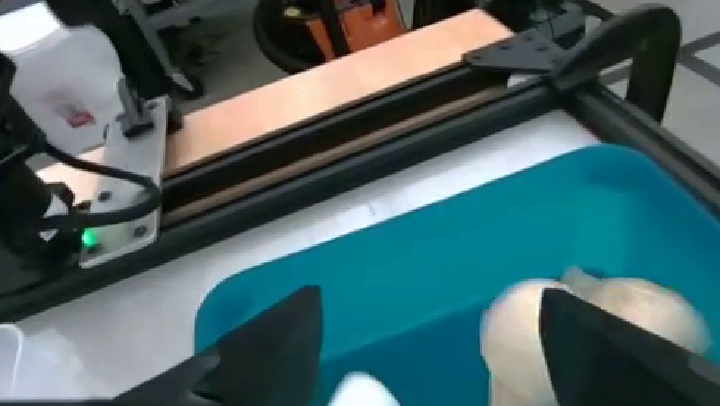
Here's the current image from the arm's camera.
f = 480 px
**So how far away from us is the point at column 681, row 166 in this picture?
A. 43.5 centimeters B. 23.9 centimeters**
B

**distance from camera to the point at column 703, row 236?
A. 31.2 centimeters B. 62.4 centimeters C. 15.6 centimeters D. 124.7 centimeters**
C

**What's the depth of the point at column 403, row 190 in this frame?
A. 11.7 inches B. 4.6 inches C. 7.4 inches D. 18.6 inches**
A

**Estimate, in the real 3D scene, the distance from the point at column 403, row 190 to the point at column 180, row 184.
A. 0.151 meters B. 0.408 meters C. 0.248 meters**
A

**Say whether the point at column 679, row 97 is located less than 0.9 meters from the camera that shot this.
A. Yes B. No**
B

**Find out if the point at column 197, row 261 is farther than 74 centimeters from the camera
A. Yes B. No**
B

